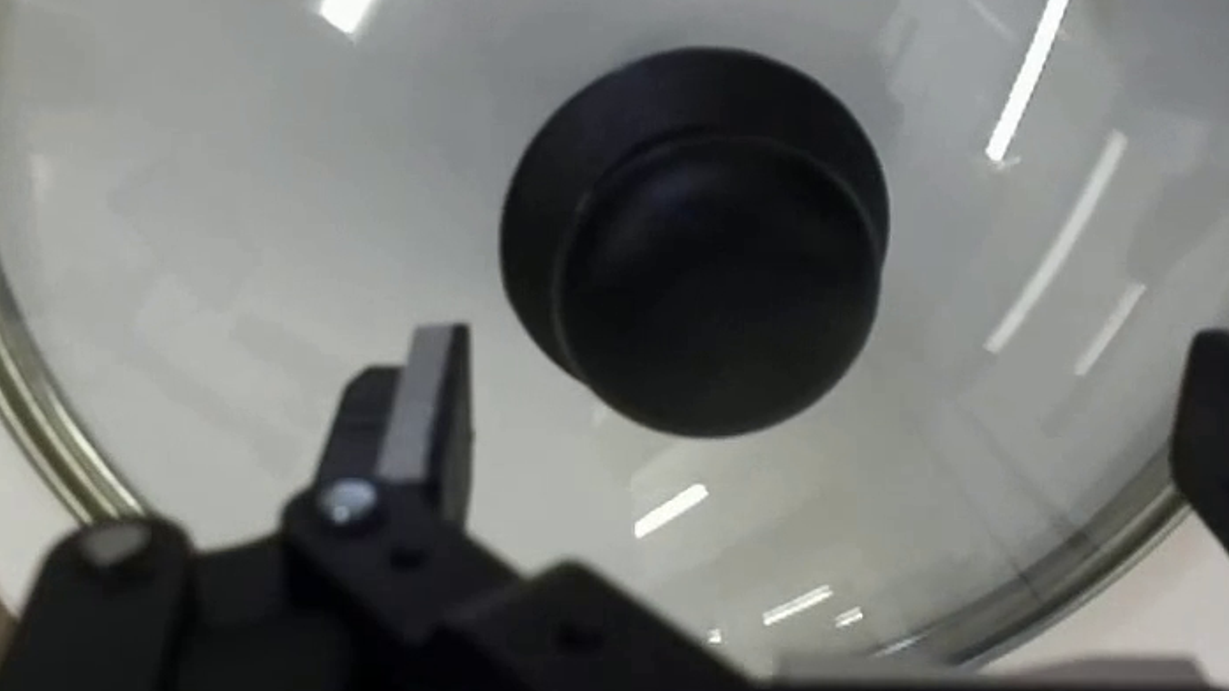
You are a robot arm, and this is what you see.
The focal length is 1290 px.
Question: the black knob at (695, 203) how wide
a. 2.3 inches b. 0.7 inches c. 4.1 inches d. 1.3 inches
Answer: a

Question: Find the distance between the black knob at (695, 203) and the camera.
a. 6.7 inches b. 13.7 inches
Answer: a

